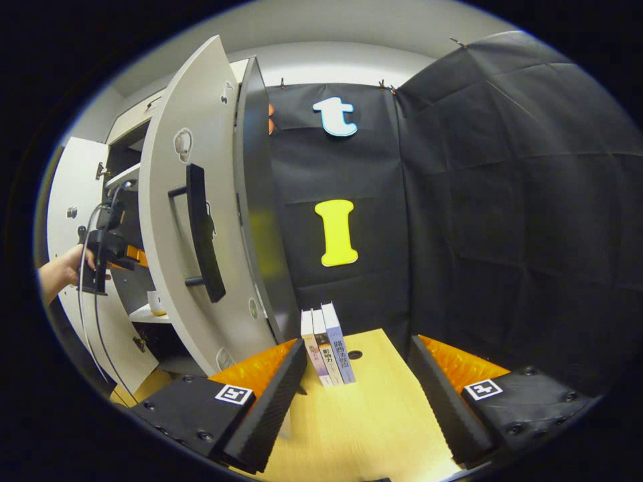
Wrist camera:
Query: Does point [414, 400] appear deeper in the image than point [398, 346]? Return a boolean.
Result: false
Query: which of point [499, 235] and point [349, 95] does the camera see from farther away
Reply in plain English.
Result: Checking point [499, 235] against point [349, 95], the farther from the camera turns out to be point [349, 95].
Query: Is point [370, 286] more than 200 centimeters from where the picture was taken? Return a boolean.
Result: false
Query: What's the distance to point [316, 120] from the camera position (centimeters)? Reply in plain English.
Result: In camera coordinates, point [316, 120] has a depth of 81 centimeters.
Query: I'd like to know the distance between point [316, 120] and point [349, 95]. Give it in centimeters. Reply in plain English.
Result: Between point [316, 120] and point [349, 95], the distance is 28 centimeters.
Query: how far is it point [499, 235] to point [414, 400]
Give it in centimeters. Reply in plain English.
Result: Point [414, 400] lies at a distance from point [499, 235] of about 58 centimeters.
Query: What depth would a depth sensor at the camera report for point [200, 129] (centimeters)? Reply in plain English.
Result: The camera sees point [200, 129] at a depth of 22 centimeters.
